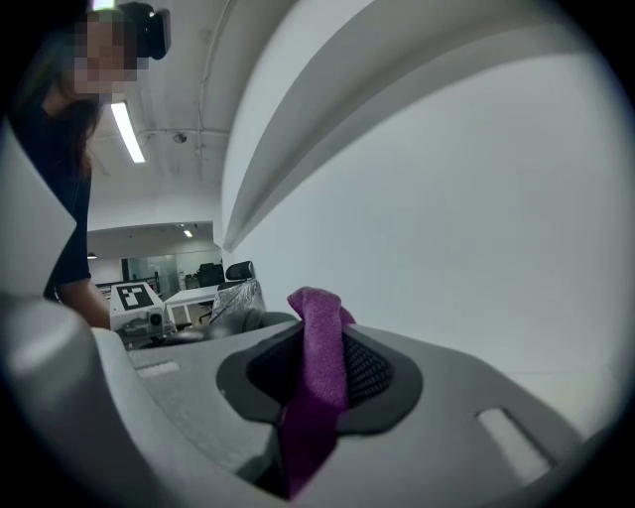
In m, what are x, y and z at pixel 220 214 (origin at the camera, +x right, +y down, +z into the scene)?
(-2.108, -0.782, 2.781)

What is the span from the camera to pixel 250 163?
1.784 feet

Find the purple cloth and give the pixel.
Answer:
[318, 367]

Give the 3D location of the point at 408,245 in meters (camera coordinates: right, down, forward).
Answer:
(0.172, -0.012, 0.268)

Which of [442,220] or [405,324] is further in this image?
[405,324]

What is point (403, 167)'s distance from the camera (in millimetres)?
253

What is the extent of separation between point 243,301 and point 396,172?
124.7 cm

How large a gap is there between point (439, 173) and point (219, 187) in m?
3.758

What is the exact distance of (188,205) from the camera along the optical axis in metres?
2.396

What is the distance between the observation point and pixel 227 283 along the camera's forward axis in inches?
51.55

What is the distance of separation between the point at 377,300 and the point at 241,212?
118.6 cm

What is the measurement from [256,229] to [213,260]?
5.764 m

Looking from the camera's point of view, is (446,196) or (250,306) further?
(250,306)

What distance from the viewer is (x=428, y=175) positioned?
21.9 centimetres

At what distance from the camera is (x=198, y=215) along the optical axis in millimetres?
2526

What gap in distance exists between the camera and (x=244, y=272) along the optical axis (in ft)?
4.091

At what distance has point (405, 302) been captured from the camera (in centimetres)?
28.0

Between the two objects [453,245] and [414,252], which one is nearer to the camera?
[453,245]
